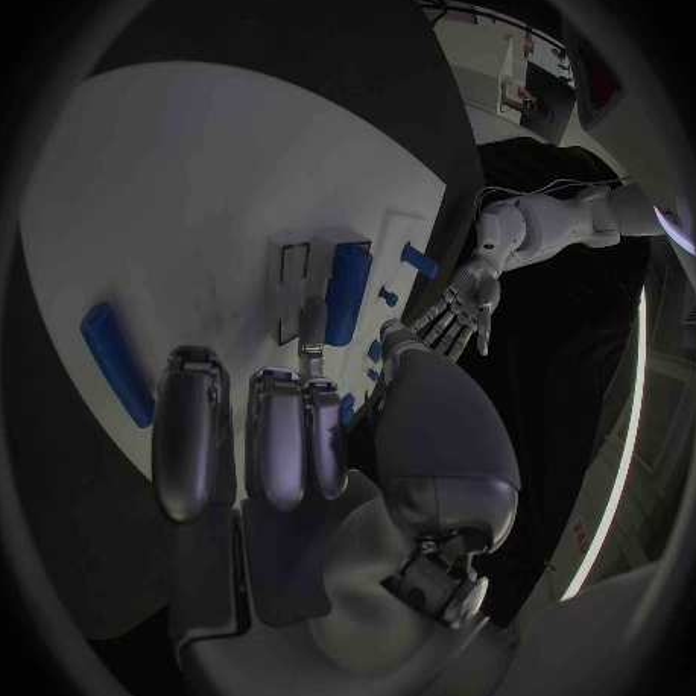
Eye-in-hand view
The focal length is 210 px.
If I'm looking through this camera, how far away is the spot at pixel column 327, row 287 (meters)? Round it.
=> roughly 0.14m
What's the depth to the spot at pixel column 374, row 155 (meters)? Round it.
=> roughly 0.13m
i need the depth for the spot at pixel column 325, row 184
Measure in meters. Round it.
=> roughly 0.11m
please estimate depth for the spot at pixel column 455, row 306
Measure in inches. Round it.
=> roughly 13in
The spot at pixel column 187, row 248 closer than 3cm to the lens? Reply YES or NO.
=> NO
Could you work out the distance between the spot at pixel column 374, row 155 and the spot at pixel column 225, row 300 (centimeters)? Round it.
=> roughly 13cm
